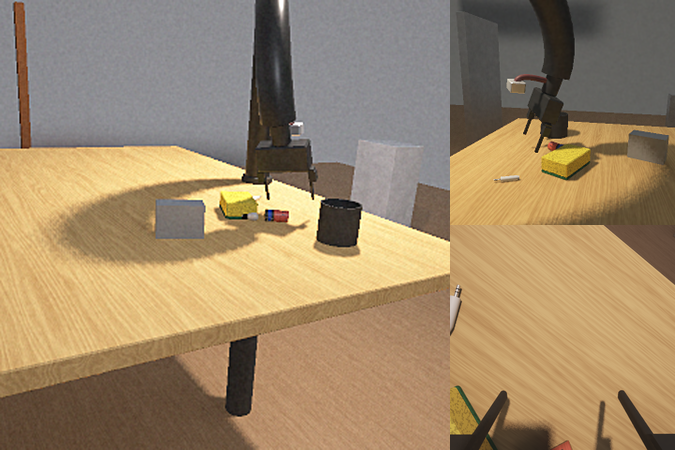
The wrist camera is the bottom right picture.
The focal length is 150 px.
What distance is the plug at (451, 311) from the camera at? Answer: Roughly 153 millimetres.
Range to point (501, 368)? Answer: Close to 164 millimetres.
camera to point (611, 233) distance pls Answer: About 200 millimetres.
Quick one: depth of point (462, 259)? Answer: Close to 168 millimetres.
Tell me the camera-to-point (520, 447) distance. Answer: I'd estimate 159 millimetres.
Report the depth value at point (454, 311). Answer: 155 millimetres.
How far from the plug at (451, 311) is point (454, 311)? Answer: Roughly 2 millimetres.
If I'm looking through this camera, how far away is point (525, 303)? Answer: Roughly 174 millimetres.
